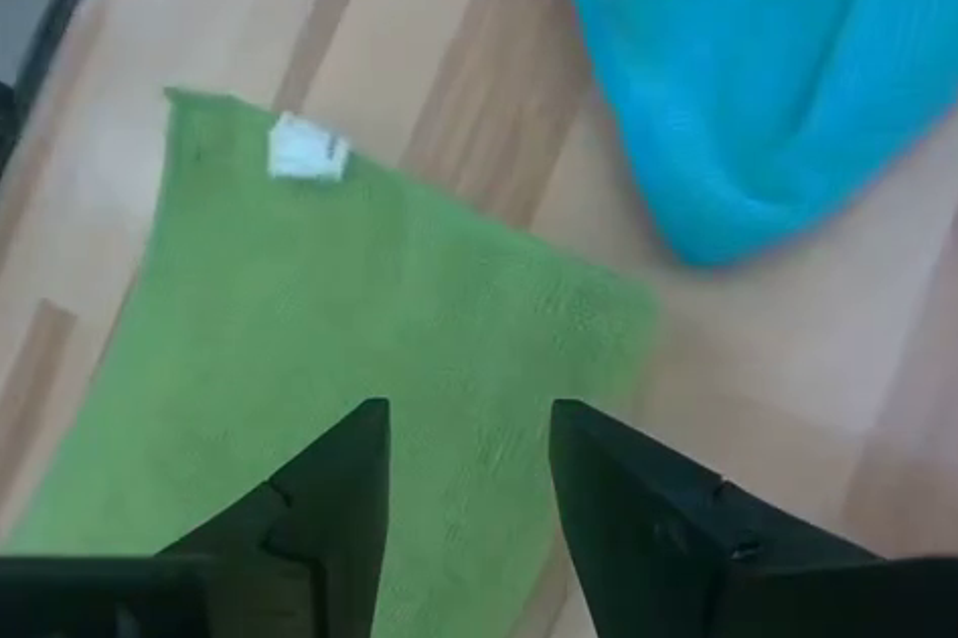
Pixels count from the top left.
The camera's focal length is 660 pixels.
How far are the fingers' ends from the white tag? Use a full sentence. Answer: Right now, the white tag is 10.0 cm from the gripper tips.
